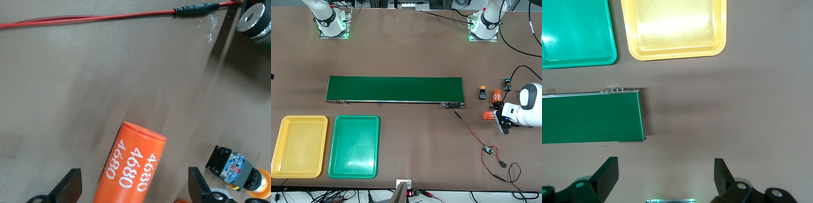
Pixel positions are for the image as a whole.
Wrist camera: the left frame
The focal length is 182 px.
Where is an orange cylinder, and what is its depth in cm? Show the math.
Pixel: (130, 175)
Opposite edges: (106, 164), (151, 181)
Apparent size = sqrt((151 - 106)^2 + (181 - 164)^2) = 48 px
Physical size: about 4.5 cm
Depth = focal length * physical size / apparent size = 182 * 4.5 / 48 = 17.1 cm
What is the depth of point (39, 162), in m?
0.171
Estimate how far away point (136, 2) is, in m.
0.195
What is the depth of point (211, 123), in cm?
23.1
